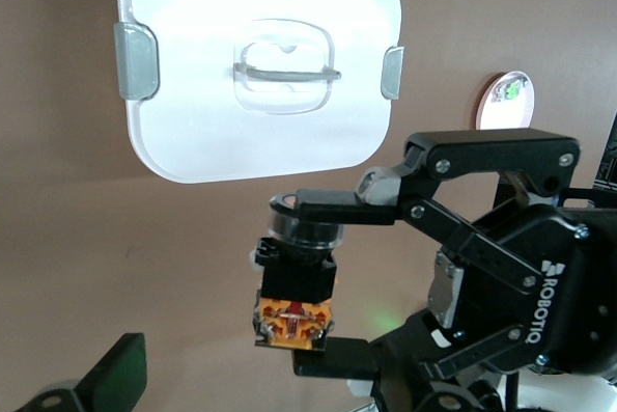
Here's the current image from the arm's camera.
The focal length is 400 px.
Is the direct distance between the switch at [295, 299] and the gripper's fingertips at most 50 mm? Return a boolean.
True
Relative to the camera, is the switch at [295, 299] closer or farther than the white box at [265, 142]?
Closer.
